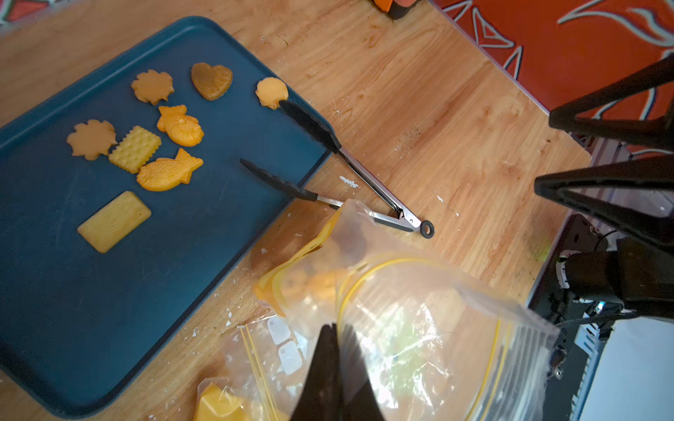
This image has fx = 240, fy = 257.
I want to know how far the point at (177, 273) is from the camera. approx. 251 mm
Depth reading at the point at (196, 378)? approx. 238 mm
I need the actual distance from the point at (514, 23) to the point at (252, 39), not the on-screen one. approx. 500 mm
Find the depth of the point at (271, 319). approx. 264 mm
